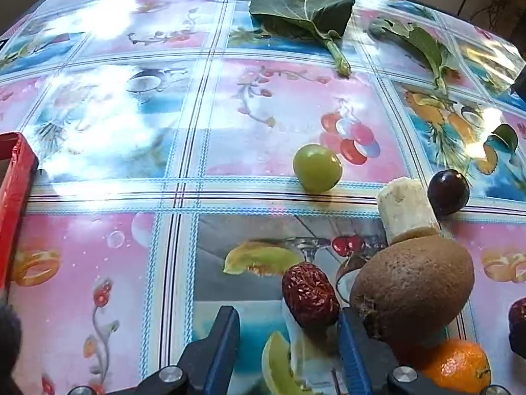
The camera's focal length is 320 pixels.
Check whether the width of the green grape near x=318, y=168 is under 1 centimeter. No
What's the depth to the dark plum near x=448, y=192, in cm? Looks like 16.3 centimeters.
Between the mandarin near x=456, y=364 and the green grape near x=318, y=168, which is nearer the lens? The mandarin.
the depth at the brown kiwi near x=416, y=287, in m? Its depth is about 0.104 meters.
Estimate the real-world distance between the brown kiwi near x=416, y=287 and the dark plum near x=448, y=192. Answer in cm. They're about 8.6 centimeters apart.
